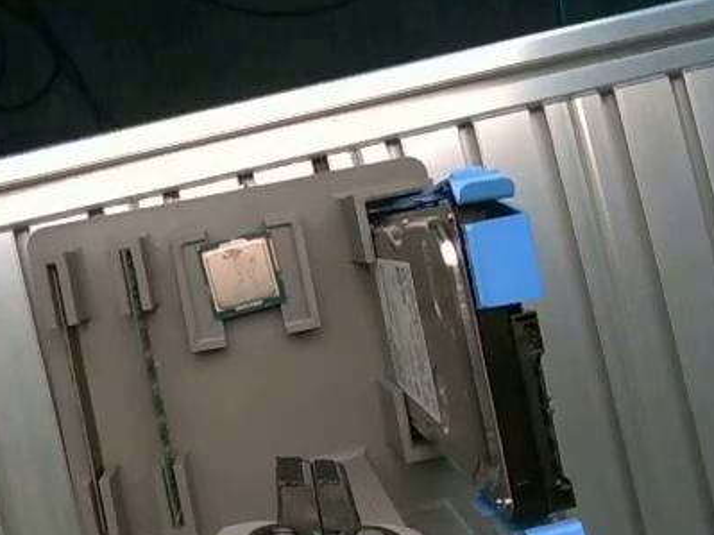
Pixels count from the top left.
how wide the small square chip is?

3.4 cm.

